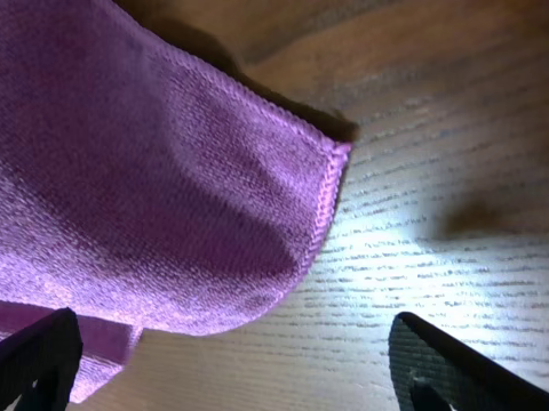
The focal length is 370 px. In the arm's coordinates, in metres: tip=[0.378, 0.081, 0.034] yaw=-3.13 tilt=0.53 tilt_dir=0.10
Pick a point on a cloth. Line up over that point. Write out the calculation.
Cloth: at (95, 184)
Going straight down, the gripper lands at: (281, 274)
Error right in the image ~ -0.052 m
Error up in the image ~ 0.029 m
Image right, in the arm's axes = (cos(yaw), sin(yaw)) = (cos(-3.13), sin(-3.13)) = (-1.000, -0.012)
Image up, in the arm's axes = (-sin(yaw), cos(yaw)) = (0.012, -1.000)
Move = error right * image right + error up * image up = -0.052 * (-1.000, -0.012) + 0.029 * (0.012, -1.000) = (0.052, -0.028) m
Target = tip + move = (0.378, 0.081) + (0.052, -0.028) = (0.430, 0.053) m
Length of the move = sqrt(0.052**2 + (-0.028)**2) = 0.059 m
Lined up to begin with (within 0.02 m)? 0.059 >= 0.02, so no
